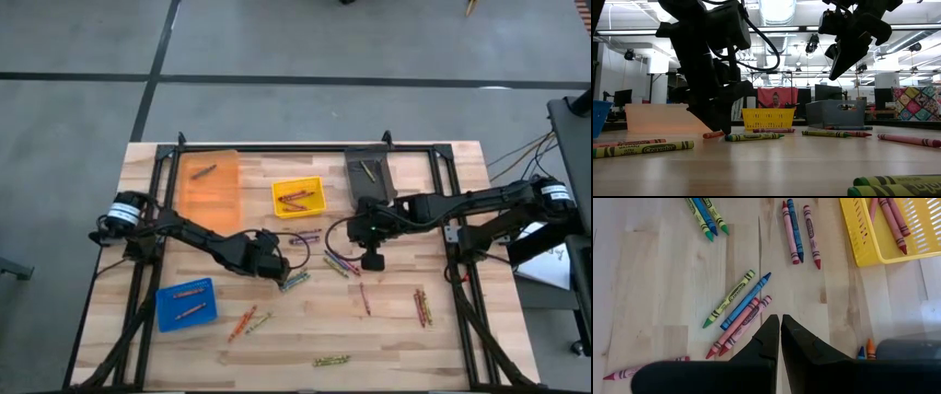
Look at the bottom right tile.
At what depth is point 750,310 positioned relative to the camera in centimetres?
21.6

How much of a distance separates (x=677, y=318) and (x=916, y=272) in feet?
1.073

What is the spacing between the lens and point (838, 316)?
0.229 metres

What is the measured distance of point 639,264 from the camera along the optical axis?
222 mm

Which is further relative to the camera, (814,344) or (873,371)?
(814,344)

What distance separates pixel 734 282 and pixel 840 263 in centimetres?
14.5

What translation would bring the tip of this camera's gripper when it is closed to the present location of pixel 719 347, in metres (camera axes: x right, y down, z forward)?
(-0.064, 0.043, 0.097)

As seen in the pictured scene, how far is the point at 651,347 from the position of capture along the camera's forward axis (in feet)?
0.679

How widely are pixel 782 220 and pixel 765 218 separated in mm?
24

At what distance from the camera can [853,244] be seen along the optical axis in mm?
238

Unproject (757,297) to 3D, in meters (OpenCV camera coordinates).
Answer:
(-0.010, 0.004, 0.225)

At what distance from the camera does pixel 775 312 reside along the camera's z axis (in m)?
0.224

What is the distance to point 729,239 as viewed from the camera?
0.236m

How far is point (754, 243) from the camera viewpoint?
0.780 feet

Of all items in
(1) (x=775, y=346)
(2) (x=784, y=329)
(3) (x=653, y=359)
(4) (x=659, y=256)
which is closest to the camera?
(1) (x=775, y=346)

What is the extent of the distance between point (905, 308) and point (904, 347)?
0.066 m

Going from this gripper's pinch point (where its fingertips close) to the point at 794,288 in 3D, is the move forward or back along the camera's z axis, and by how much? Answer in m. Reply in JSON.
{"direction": "forward", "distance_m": 0.122}

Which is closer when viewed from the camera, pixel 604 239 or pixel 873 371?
pixel 873 371

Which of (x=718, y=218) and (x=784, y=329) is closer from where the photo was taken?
(x=784, y=329)

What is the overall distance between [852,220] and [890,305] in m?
0.124

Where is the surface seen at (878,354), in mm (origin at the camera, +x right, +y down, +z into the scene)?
(142, 75, 221)

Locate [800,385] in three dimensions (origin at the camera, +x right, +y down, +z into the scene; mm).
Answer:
(14, 36, 71)

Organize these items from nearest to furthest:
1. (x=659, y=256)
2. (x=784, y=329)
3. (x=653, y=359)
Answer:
(x=784, y=329), (x=653, y=359), (x=659, y=256)

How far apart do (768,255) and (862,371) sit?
21.3cm

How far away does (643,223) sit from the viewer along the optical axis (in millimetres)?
231

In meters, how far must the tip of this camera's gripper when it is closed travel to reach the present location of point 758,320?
0.115

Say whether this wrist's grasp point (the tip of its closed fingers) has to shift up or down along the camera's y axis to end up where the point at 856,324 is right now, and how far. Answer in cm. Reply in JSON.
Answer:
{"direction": "down", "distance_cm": 2.1}
